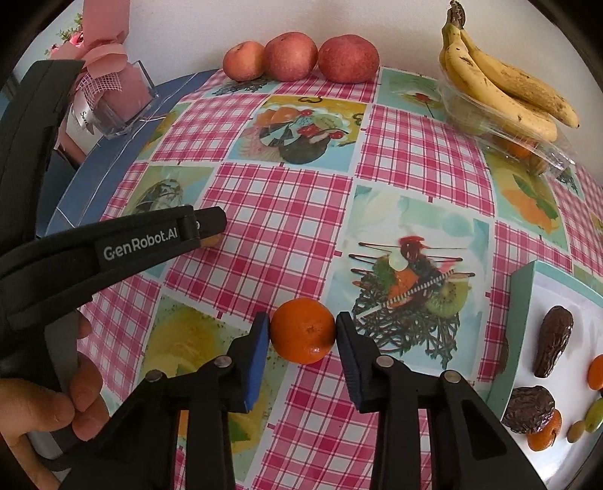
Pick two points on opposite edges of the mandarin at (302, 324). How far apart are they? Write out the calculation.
Actual span ~ 3.6 cm
Endpoints: (302, 297), (302, 365)
Span in pixels = 365 - 297 = 68 px
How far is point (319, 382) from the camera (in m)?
0.128
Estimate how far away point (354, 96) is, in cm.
21.5
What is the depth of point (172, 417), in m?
0.057
